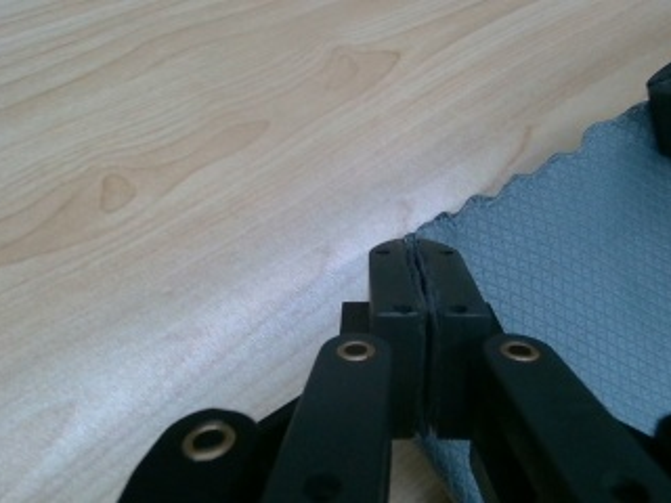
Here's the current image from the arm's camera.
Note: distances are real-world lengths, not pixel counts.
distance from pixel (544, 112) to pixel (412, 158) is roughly 63 mm
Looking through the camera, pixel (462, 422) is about 76 mm away.
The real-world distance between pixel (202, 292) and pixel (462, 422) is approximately 92 mm.
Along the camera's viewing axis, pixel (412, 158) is 168 mm out.
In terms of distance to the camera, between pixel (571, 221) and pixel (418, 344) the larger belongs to pixel (571, 221).
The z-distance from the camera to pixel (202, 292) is 141 mm.
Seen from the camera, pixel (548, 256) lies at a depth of 114 mm.
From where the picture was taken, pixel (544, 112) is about 182 mm away.
